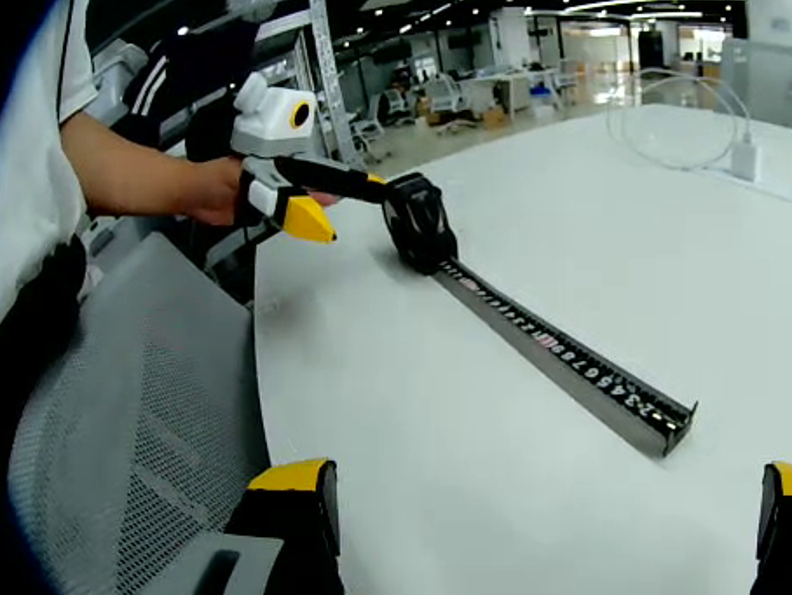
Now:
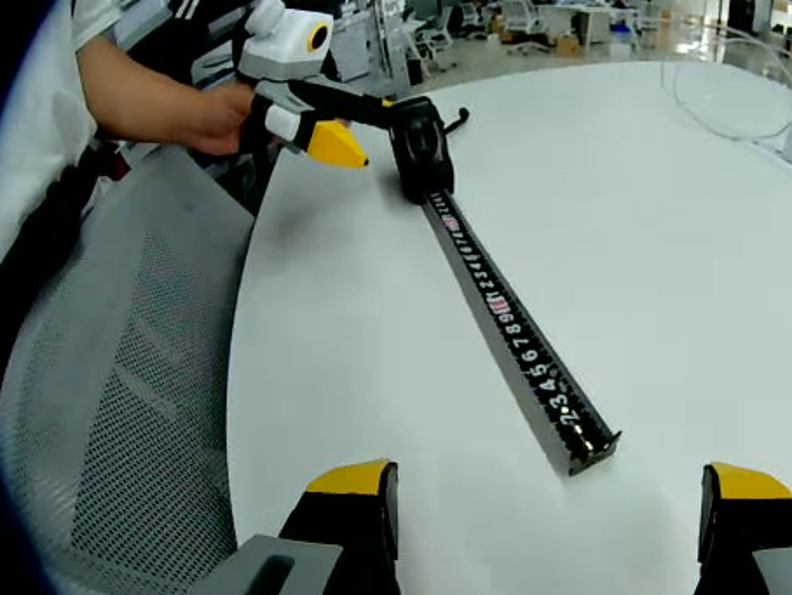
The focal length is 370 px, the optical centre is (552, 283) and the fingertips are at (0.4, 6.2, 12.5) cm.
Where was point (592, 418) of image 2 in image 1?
[666, 403]
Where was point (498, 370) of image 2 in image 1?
[564, 393]
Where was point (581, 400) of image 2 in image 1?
[651, 393]
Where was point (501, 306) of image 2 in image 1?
[549, 341]
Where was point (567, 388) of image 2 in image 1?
[635, 388]
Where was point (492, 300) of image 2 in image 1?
[540, 338]
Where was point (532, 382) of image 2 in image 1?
[606, 392]
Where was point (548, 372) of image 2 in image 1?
[614, 381]
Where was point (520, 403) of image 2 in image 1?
[595, 412]
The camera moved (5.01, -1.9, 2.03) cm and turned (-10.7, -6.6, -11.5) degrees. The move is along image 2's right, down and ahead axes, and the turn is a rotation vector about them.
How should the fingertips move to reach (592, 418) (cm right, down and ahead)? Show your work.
Same point in image 1: (666, 403)
Lens distortion: small
Without the rotation = (666, 403) rotated by (10.7, 6.6, 11.5) degrees = (688, 358)
Parallax in x = 688 - 592 = 96 px
Pixels from centre = 688 - 552 = 136 px
Depth = (focal length * move right - pixels from centre * move ahead) / parallax = (370 * 5.01 - 136 * 2.03) / 96 = (1853.7 - 276.08) / 96 = 1577.62 / 96 = 16.4 cm
Right of the camera: about 1.9 cm
Down from the camera: about 6.3 cm
From the fingertips = (right, down, depth) - fingertips = (1.9, 6.3, 16.4) - (0.4, 6.2, 12.5) = (1.5, 0.1, 3.9) cm
Between the fingers? no
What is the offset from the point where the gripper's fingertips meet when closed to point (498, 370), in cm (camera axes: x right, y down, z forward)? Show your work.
Same point in image 1: (564, 393)
Lens distortion: small
Without the rotation = (564, 393) rotated by (10.7, 6.6, 11.5) degrees = (591, 326)
Parallax in x = 591 - 498 = 93 px
Pixels from centre = 591 - 552 = 39 px
Depth = (focal length * move right - pixels from centre * move ahead) / parallax = (370 * 5.01 - 39 * 2.03) / 93 = (1853.7 - 79.17) / 93 = 1774.53 / 93 = 19.1 cm
Right of the camera: about -2.9 cm
Down from the camera: about 4.6 cm
From the fingertips = (right, down, depth) - fingertips = (-2.9, 4.6, 19.1) - (0.4, 6.2, 12.5) = (-3.3, -1.6, 6.6) cm
Between the fingers? no
